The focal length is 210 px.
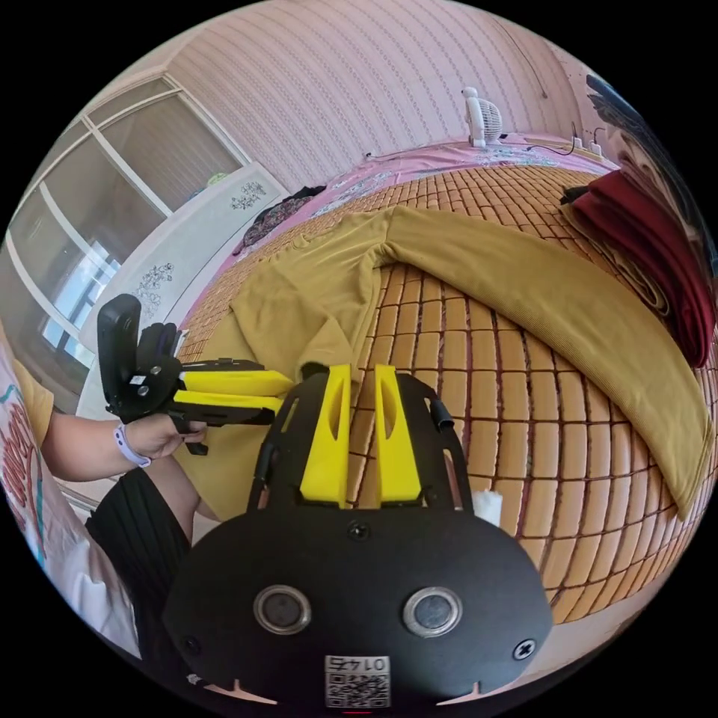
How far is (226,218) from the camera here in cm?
126.2

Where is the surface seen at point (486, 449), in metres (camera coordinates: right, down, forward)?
(0.104, 0.069, 0.146)

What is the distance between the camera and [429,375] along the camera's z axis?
201 mm

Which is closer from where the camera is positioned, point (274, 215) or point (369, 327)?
point (369, 327)

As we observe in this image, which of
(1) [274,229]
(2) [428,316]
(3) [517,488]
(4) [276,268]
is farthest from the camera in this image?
(1) [274,229]

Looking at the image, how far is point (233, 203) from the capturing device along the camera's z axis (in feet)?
4.211

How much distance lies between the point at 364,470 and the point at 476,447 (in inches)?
4.08

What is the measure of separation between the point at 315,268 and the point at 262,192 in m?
1.962

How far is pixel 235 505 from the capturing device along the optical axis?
199 millimetres

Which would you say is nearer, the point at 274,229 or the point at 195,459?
the point at 195,459

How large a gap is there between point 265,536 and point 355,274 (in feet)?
1.194

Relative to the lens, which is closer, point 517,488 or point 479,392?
point 517,488

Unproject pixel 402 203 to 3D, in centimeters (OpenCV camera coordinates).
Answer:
(11.3, -43.5, 45.7)

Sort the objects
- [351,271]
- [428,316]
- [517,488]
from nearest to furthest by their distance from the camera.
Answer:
[517,488] → [428,316] → [351,271]

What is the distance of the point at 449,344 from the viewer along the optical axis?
0.206 m

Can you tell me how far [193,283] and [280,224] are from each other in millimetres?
730

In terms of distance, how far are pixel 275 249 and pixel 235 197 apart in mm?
1338

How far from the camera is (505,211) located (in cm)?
27.6

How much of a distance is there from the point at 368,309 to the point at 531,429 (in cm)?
23.2

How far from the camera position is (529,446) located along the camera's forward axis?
129 millimetres

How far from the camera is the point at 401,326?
24.6cm

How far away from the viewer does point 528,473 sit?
0.120 meters

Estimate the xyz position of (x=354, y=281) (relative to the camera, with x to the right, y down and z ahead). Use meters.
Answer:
(-0.008, -0.138, 0.329)
